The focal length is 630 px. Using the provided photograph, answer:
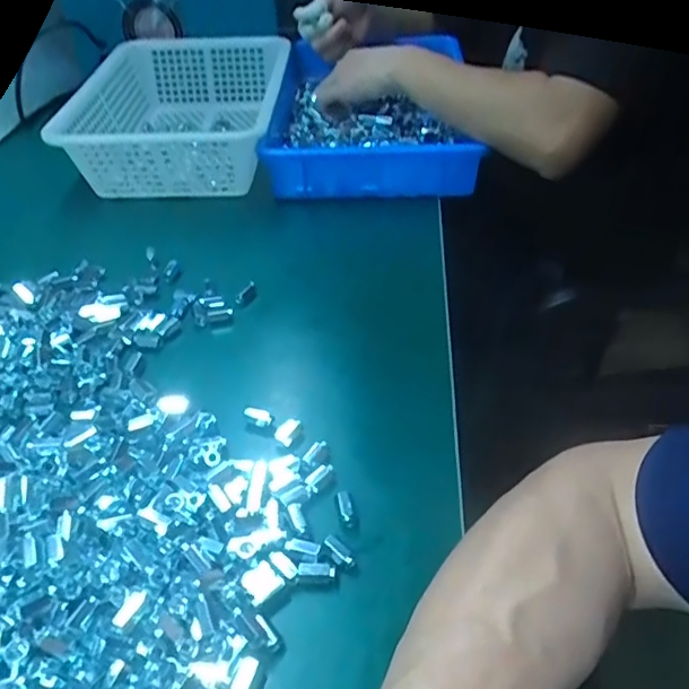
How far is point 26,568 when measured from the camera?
0.327 meters

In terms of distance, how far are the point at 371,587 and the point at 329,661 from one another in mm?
47

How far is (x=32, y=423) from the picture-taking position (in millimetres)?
455

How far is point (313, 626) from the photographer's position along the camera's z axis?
0.351 metres

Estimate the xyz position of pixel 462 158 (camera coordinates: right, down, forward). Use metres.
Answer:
(0.119, -0.188, 0.637)

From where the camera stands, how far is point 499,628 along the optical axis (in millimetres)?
286

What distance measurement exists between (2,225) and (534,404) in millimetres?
841

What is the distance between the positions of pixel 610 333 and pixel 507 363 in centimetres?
16.2

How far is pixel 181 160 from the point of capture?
0.678 m

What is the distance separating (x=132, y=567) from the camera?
348 mm

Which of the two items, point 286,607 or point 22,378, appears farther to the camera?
point 22,378

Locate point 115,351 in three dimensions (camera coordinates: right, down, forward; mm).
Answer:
(-186, 6, 512)

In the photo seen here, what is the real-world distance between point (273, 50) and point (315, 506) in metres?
0.647

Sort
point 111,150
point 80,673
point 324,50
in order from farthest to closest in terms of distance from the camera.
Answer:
point 324,50
point 111,150
point 80,673

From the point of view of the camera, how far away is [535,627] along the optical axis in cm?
29.0

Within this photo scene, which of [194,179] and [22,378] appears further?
[194,179]

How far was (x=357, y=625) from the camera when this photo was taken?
1.167 feet

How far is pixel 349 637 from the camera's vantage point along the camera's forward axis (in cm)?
35.1

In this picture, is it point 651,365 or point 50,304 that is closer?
point 50,304

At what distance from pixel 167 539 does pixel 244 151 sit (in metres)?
0.435

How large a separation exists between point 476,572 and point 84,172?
0.580 m

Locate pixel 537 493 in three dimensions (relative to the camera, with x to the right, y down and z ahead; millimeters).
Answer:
(103, 80, 338)

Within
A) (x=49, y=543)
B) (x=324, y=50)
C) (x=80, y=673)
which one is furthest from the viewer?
(x=324, y=50)
